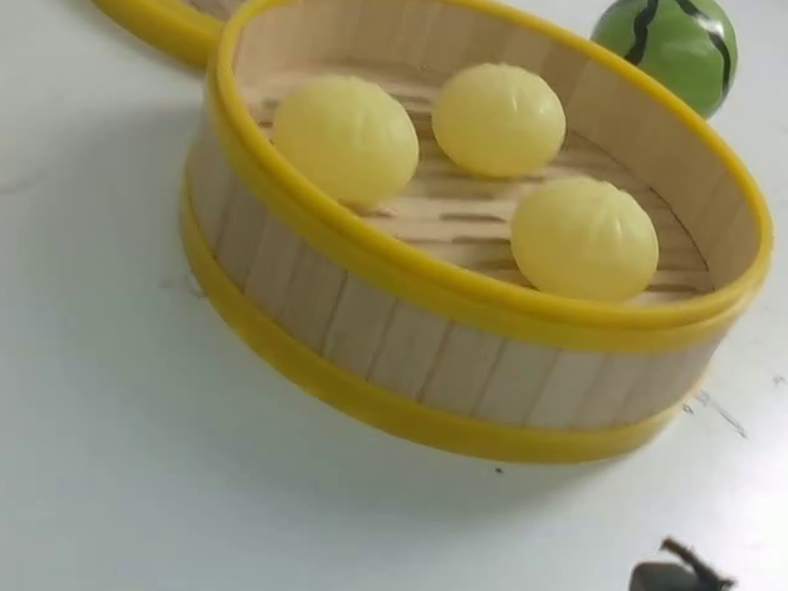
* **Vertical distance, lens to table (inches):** 10.1
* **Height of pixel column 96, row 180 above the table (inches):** 0.0
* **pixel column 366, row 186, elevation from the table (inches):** 2.0
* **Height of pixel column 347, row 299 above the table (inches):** 1.7
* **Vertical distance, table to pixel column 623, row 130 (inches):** 2.2
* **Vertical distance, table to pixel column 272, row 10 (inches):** 2.6
